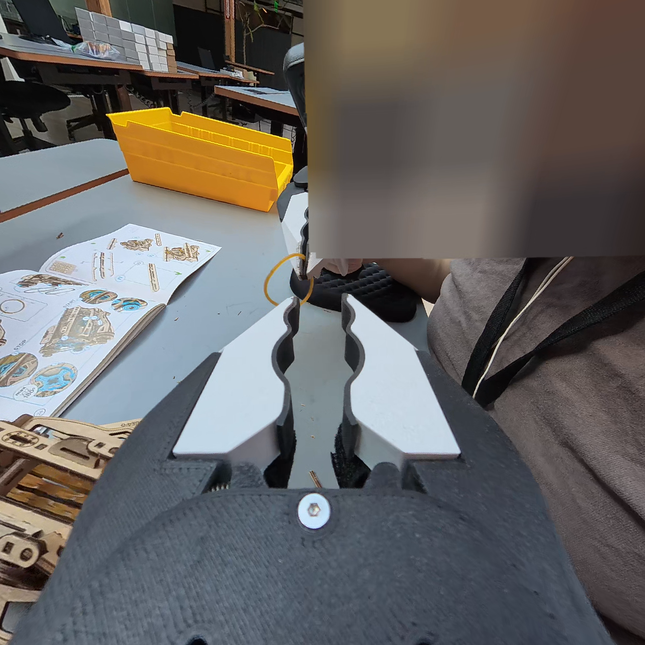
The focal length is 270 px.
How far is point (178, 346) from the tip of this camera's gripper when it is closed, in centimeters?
18.4

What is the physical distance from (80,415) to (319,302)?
25.3 centimetres

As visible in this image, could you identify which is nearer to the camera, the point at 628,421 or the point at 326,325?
the point at 628,421

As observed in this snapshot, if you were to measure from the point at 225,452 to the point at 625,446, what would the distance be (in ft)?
0.684

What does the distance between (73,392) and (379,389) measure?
245 mm

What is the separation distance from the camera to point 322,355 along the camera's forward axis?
296 millimetres

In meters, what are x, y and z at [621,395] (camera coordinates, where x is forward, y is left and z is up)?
(0.151, -0.167, -0.041)

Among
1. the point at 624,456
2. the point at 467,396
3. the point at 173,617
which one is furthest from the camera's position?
the point at 624,456

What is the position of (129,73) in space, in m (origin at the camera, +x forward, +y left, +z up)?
(2.281, 1.627, 2.103)

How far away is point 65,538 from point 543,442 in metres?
0.262

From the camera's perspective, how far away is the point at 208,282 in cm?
34.6

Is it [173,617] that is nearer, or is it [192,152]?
[173,617]

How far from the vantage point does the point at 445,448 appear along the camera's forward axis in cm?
6.4

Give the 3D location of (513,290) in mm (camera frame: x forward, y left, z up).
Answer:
(222, -156, 26)

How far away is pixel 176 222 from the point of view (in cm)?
44.4

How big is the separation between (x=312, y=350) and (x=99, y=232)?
13.52 inches

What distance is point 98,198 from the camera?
447 millimetres

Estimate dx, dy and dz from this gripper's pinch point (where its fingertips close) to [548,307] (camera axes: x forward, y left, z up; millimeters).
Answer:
(50, -169, -3)

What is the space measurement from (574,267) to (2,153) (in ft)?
9.579

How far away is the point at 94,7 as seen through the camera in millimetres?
3000

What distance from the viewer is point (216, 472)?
0.201ft

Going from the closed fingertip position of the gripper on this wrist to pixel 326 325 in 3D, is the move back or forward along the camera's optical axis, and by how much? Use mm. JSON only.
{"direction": "forward", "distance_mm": 181}

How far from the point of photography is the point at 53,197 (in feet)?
1.372

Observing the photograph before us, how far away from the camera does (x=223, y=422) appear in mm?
71

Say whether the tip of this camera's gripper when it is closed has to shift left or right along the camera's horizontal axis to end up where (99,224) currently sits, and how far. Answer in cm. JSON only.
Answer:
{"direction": "left", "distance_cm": 31.9}

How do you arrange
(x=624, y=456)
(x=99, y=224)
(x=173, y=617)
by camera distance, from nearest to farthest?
1. (x=173, y=617)
2. (x=624, y=456)
3. (x=99, y=224)

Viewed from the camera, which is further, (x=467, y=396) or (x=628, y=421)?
(x=628, y=421)
